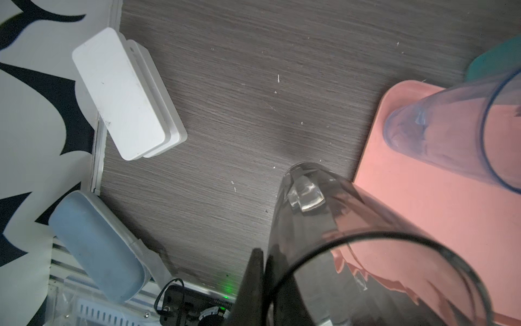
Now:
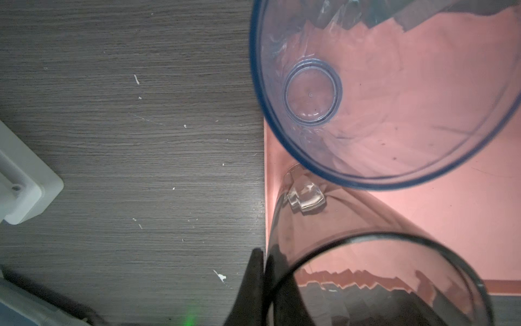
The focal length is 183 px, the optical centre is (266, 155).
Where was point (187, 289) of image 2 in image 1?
hidden
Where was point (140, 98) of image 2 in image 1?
[275, 92]
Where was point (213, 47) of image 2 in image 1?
[344, 74]
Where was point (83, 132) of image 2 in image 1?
[220, 103]
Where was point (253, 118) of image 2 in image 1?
[356, 133]
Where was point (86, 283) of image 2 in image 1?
[169, 223]
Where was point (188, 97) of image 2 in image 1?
[313, 103]
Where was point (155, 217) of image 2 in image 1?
[250, 185]
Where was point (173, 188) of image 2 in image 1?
[274, 167]
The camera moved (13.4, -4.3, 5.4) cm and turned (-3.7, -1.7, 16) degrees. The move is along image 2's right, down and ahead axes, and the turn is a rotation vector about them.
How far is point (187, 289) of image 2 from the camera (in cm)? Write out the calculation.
Match in image 1: hidden, so can't triangulate
Depth by eye ≈ 25.0 cm
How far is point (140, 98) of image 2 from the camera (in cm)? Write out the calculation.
Match in image 1: (275, 92)
Lens distortion: small
Without the rotation = (275, 92) rotated by (3.7, 1.7, -16) degrees = (261, 78)
Shift in x = 261 - 140 = 121 px
Pixels from centre = 261 - 266 = -5 px
Depth = (focal length * move right - pixels from centre * move ahead) / shift = (183 * 13.4 - (-5) * 5.4) / 121 = (2452.2 - (-27)) / 121 = 2479.2 / 121 = 20.5 cm
